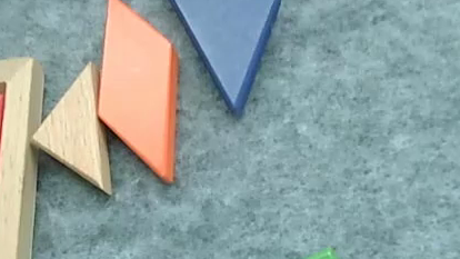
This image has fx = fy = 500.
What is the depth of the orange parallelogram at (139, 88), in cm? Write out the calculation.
True size ≈ 2.6 cm
Edge pixels: (101, 87), (176, 90)
Size in the image = √((176 - 101)² + (90 - 87)²) = 75 px
Distance from the camera = focal length × true size / size in the image = 500 × 2.6 / 75 = 17.3 cm
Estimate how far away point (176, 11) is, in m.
0.186
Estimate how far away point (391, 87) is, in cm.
16.4
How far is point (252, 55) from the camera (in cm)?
16.3
